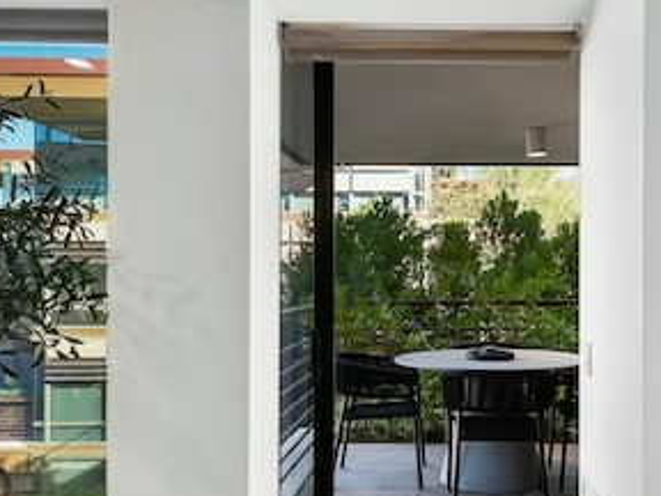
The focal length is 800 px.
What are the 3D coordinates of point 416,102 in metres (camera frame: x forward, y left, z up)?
(4.55, -0.50, 0.82)

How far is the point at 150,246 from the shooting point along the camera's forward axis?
2.70m

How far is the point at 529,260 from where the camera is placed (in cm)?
593

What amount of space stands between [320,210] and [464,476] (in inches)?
77.8

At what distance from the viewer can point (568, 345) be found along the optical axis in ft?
19.0

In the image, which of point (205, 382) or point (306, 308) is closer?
point (205, 382)

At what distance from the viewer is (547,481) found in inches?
165

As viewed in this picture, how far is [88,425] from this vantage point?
3361 mm

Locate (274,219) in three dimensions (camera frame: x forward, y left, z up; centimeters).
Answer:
(304, 20, 10)

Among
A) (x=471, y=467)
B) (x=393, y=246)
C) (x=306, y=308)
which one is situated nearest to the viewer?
(x=306, y=308)

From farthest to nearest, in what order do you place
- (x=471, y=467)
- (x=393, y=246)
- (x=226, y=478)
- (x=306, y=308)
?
(x=393, y=246) > (x=471, y=467) > (x=306, y=308) > (x=226, y=478)

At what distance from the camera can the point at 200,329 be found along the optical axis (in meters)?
2.68

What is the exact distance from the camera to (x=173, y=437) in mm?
2667

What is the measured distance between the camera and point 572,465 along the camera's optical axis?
4.97 meters

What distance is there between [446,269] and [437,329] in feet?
1.50

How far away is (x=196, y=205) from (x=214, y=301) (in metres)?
0.32

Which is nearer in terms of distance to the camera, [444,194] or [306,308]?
[306,308]

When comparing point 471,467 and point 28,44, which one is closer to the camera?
point 28,44

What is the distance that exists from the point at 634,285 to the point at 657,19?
0.71 meters

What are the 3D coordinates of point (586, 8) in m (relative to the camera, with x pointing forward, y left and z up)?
(2.76, -0.91, 0.85)

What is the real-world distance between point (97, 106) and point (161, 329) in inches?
44.1

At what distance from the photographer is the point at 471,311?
5925mm

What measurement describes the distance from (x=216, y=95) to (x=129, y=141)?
0.32 m
